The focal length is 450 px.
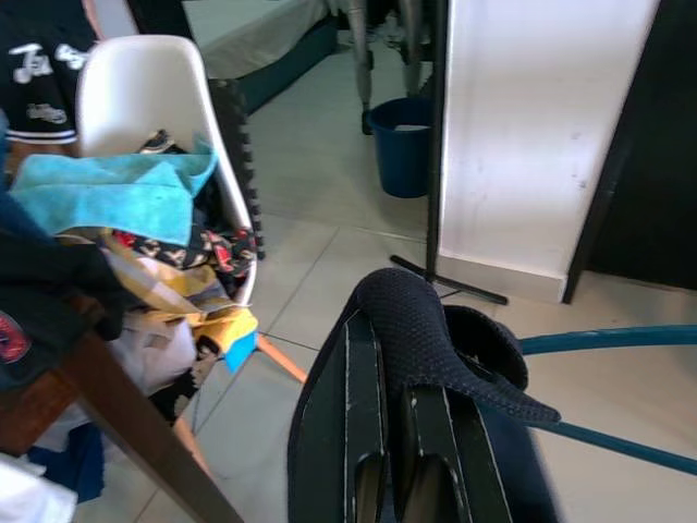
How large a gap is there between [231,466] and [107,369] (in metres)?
0.606

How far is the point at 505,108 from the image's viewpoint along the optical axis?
0.902 metres

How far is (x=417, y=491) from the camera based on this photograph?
6.6cm

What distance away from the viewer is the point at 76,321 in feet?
1.165

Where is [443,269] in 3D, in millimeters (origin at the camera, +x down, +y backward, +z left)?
(25, -1191, -252)

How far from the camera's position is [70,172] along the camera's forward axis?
0.644 m

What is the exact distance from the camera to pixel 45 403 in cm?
36.7

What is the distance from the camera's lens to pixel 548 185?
0.962m

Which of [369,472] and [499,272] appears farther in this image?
[499,272]

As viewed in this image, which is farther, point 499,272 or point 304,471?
point 499,272

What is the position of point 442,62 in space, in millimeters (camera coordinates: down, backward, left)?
(-401, -892, -188)

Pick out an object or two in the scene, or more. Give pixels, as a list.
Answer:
- blue bucket (408,143)

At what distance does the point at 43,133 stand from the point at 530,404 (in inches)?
44.03

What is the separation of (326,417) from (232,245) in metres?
0.654

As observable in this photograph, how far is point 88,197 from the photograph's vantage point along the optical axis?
1.907ft

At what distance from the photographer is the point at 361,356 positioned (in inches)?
3.13

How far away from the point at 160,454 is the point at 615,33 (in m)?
0.958

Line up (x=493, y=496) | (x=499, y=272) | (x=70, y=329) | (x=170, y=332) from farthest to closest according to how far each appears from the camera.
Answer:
1. (x=499, y=272)
2. (x=170, y=332)
3. (x=70, y=329)
4. (x=493, y=496)
